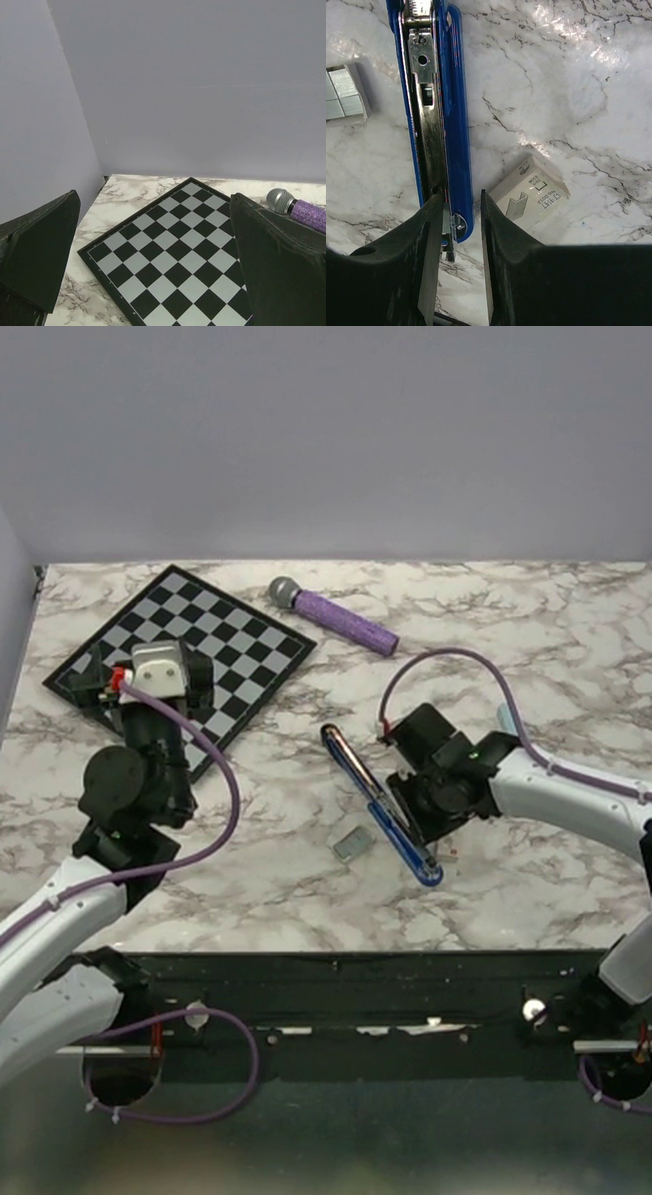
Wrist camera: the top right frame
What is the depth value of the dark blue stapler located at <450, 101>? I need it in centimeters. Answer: approximately 13.7 centimetres
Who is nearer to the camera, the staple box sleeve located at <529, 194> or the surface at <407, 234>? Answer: the surface at <407, 234>
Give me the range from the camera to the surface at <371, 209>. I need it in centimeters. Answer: approximately 18.9 centimetres
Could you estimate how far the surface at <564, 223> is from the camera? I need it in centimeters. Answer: approximately 19.6 centimetres
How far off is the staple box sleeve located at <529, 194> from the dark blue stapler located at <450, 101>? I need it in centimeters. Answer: approximately 7.3 centimetres
